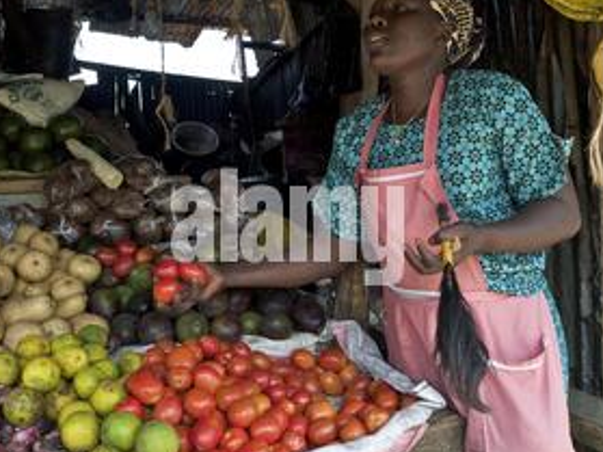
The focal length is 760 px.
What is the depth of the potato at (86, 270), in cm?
296.8
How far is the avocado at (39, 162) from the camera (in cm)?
358.0
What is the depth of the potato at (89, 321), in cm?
277.5
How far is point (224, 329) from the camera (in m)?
2.777
